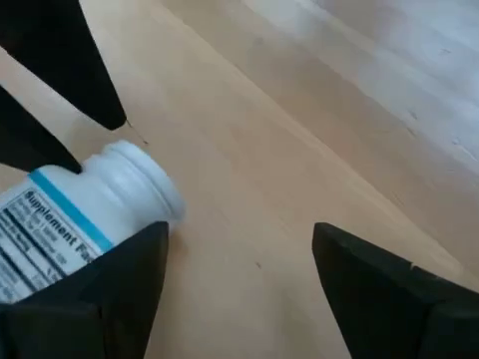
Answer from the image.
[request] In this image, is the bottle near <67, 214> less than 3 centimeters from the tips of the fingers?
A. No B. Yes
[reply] A
